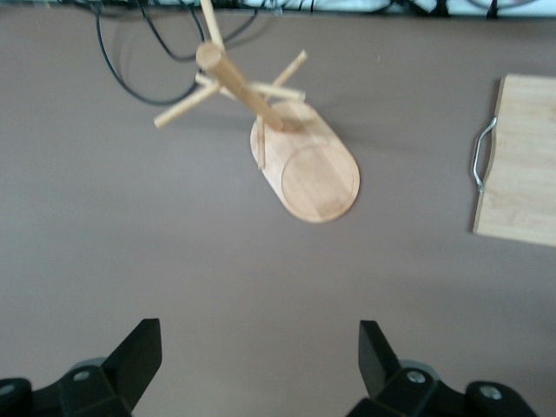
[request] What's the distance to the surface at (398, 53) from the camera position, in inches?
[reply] 21.1 in
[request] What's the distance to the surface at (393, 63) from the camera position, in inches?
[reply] 21.2 in
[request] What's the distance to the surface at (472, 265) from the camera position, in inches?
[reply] 20.7 in
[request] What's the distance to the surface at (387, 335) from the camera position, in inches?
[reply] 21.8 in
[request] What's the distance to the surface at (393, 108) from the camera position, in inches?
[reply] 21.3 in
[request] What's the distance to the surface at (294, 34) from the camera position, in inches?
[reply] 22.4 in
